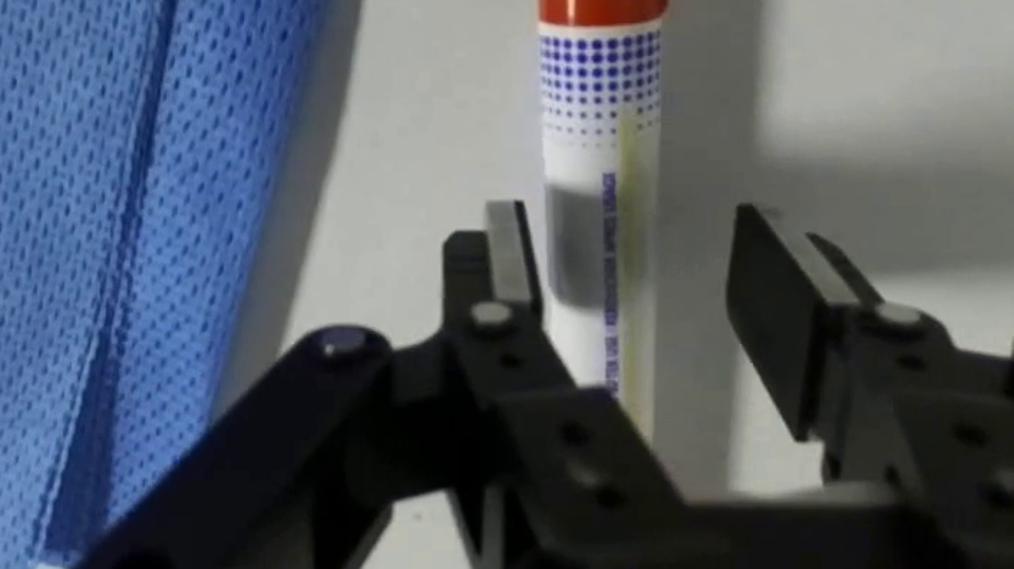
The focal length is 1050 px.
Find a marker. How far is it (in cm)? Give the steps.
Pixel: (598, 3)
Edge pixels: (545, 203), (656, 203)
Apparent span = 656 - 545 = 111 px
Real span ~ 1.8 cm
Distance from the camera = focal length * real span / apparent span = 1050 * 1.8 / 111 = 17.0 cm
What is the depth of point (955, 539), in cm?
8.2
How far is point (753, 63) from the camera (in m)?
0.182
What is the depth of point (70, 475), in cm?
22.7
